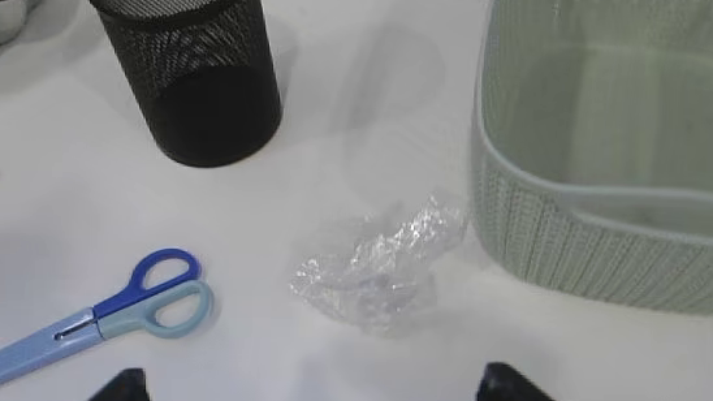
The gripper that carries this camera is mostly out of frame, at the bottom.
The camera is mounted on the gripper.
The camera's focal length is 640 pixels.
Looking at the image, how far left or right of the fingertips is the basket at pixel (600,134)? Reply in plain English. Roughly 16.2 cm right.
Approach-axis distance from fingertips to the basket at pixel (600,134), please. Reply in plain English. 23.7 cm from the fingertips.
